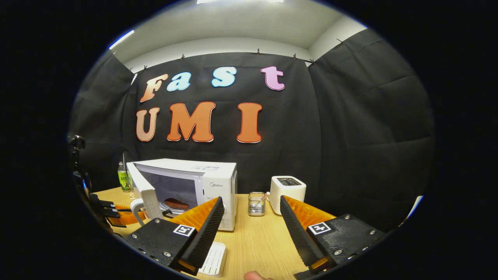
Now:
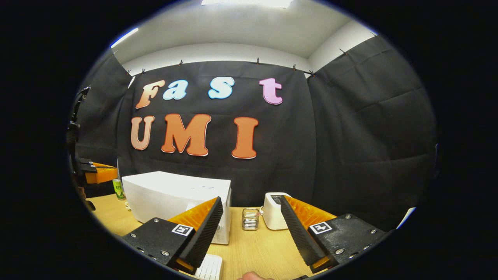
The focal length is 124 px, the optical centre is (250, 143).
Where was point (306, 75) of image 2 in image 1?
[307, 64]
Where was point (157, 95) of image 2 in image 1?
[161, 88]
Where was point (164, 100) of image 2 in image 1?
[168, 92]
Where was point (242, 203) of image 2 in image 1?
[248, 188]
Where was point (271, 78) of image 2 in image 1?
[272, 66]
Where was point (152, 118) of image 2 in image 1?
[157, 109]
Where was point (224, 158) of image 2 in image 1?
[229, 143]
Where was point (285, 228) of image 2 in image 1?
hidden
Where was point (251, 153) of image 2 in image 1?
[256, 137]
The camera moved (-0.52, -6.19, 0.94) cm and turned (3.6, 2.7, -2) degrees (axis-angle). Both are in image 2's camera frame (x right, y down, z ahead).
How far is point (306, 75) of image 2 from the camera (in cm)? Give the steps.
Same point in image 1: (307, 64)
Lens distortion: too large to triangulate
Depth ≈ 98.8 cm
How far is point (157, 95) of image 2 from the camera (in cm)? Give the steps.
Same point in image 1: (161, 88)
Lens distortion: too large to triangulate
Depth ≈ 71.0 cm
